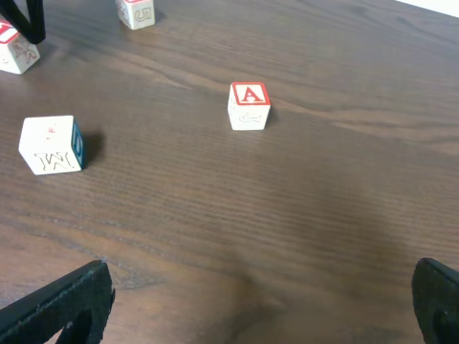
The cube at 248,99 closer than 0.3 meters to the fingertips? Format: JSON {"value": true}
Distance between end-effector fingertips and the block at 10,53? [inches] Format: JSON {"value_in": 11.4}
